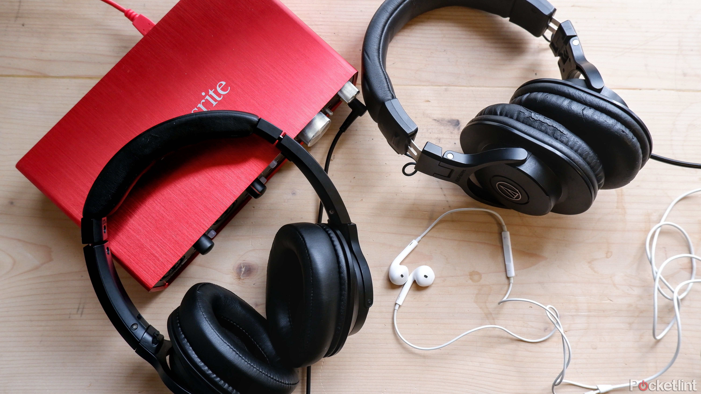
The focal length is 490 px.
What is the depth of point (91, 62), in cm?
37.9
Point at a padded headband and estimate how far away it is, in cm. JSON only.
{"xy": [137, 165], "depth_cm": 29.1}
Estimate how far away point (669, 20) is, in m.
0.40
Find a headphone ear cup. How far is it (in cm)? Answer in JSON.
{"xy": [305, 294], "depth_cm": 27.9}
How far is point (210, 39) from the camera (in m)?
0.34
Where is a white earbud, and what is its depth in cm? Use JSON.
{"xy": [398, 268], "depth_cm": 35.0}
